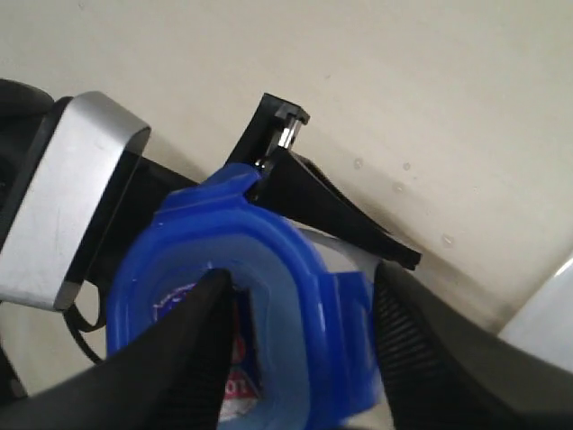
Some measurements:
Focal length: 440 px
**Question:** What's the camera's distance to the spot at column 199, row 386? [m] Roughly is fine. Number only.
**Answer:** 0.06

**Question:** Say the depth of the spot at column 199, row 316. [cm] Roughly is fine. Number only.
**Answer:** 9

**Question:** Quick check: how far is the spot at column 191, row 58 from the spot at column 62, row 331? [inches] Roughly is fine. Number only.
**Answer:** 11

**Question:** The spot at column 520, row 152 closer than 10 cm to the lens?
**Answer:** no

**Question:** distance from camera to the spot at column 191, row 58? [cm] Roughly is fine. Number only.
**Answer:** 34

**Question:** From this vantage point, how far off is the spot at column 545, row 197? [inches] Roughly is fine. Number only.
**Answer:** 9

